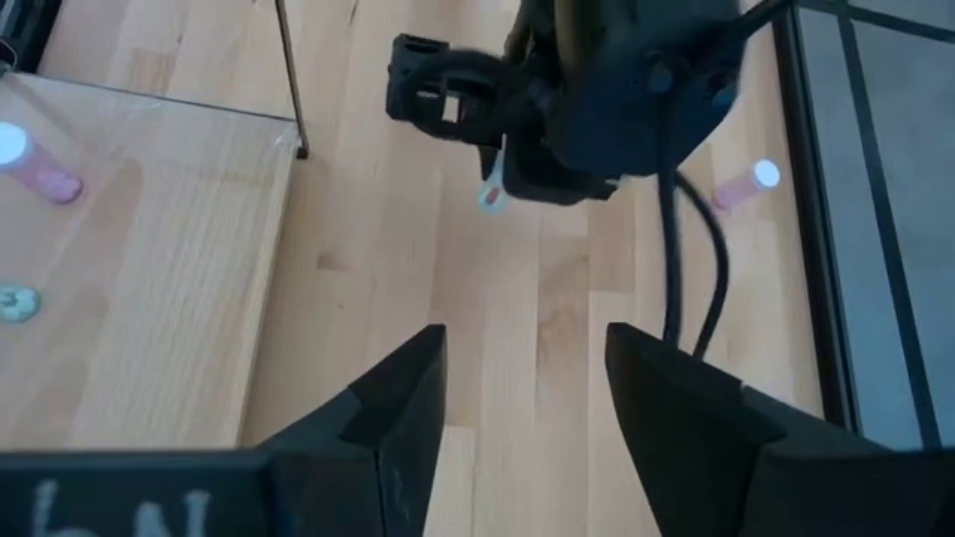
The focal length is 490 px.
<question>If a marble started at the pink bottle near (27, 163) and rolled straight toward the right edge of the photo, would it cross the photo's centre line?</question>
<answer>yes</answer>
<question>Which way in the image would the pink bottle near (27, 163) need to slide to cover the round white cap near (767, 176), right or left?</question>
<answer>right</answer>
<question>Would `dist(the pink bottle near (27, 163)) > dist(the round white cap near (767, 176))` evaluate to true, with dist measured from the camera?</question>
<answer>no</answer>
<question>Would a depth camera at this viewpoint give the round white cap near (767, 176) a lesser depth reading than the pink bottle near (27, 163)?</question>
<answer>no</answer>
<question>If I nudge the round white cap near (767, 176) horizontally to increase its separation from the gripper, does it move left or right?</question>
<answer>right</answer>
